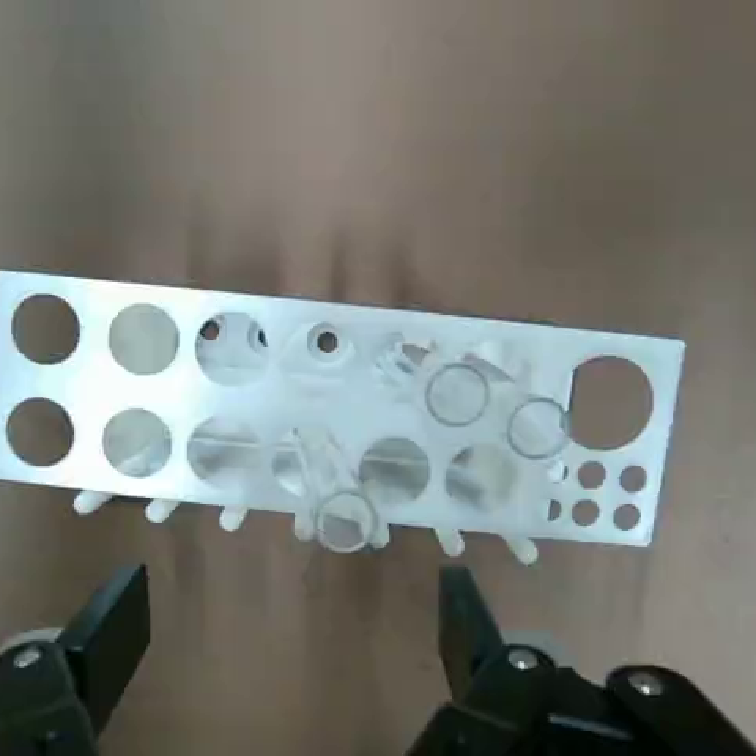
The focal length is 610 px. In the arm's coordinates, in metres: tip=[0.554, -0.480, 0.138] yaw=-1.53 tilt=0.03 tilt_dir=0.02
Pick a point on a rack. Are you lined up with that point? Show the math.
Rack: pixel (59, 386)
Where the gripper would land: (306, 526)
Gap right in the picture ≈ -0.079 m
Gap up in the picture ≈ 0.046 m
Picture right, in the arm's axes = (cos(yaw), sin(yaw)) = (cos(-1.53), sin(-1.53)) = (0.041, -0.999)
Picture up, in the arm's axes = (-sin(yaw), cos(yaw)) = (0.999, 0.041)
Move = gap right × picture right + gap up × picture up = -0.079 × (0.041, -0.999) + 0.046 × (0.999, 0.041) = (0.043, 0.081) m
Target = tip + move = (0.554, -0.480) + (0.043, 0.081) = (0.597, -0.399) m
Distance to move = √(0.043² + 0.081²) = 0.092 m
Lined up (within 0.02 m)? 0.092 ≥ 0.02, so no
